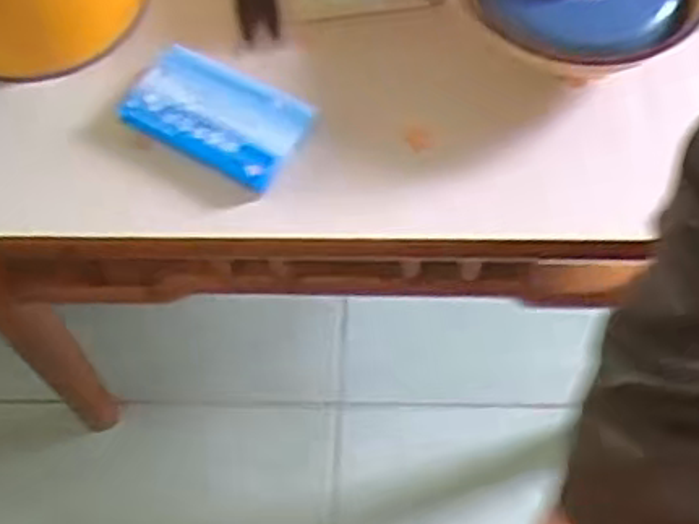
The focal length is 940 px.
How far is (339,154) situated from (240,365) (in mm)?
560

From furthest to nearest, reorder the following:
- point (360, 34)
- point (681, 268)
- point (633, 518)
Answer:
point (360, 34), point (633, 518), point (681, 268)

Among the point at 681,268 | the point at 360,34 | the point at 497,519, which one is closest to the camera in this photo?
the point at 681,268

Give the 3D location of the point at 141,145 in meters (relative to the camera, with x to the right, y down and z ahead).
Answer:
(-0.151, -0.085, 0.696)

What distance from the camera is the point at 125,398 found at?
119.5cm

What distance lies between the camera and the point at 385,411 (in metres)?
1.199

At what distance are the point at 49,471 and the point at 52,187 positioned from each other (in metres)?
0.602

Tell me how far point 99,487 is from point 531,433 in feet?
1.750

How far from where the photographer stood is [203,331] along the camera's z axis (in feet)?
3.864

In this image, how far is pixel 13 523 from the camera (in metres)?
1.171

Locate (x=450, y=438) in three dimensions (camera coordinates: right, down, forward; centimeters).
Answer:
(12.7, 22.2, 119.4)

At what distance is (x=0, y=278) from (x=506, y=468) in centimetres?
61.3

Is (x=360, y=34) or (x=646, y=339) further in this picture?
(x=360, y=34)

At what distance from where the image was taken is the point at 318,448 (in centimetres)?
121.2

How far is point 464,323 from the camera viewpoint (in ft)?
3.757

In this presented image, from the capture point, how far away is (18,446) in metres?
1.255

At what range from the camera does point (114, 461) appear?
1.199m

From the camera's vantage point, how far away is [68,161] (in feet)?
2.291

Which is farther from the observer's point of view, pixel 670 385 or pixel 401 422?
pixel 401 422

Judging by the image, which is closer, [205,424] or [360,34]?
[360,34]

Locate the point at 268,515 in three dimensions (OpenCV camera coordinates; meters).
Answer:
(-0.101, 0.318, 1.215)

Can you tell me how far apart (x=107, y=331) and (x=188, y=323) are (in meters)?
0.096

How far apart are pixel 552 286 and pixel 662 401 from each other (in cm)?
44.1
